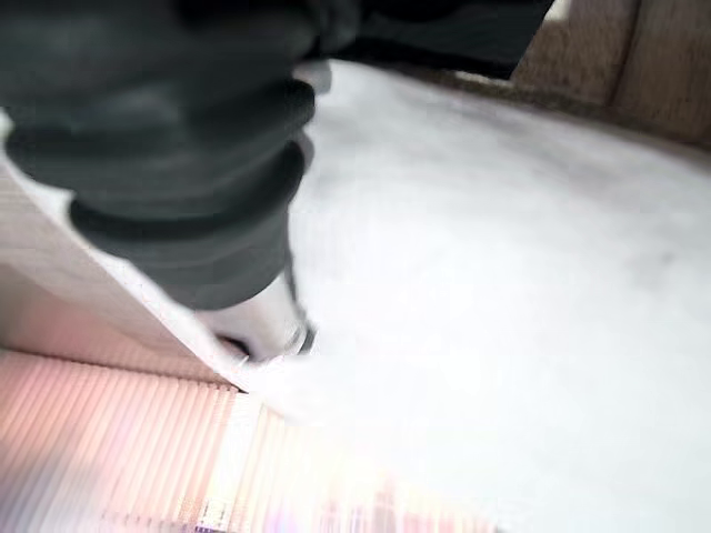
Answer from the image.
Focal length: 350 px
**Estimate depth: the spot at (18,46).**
102 millimeters.

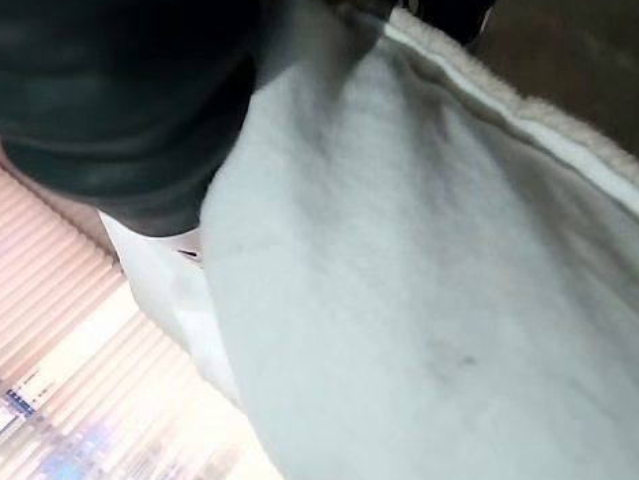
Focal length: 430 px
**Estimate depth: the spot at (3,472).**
1320 millimeters.

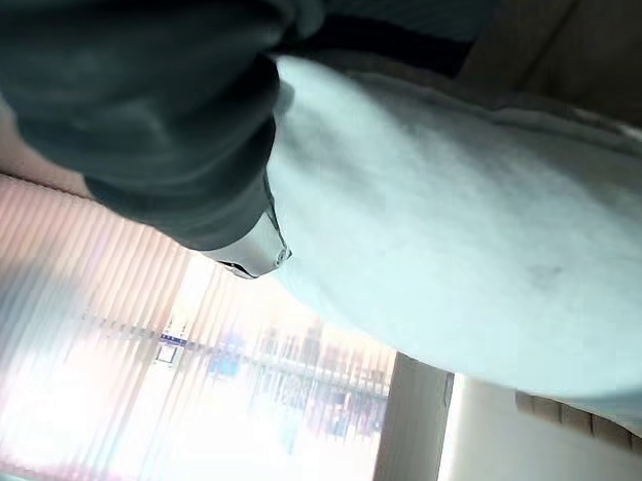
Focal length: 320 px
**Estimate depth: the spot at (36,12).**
99 millimeters.

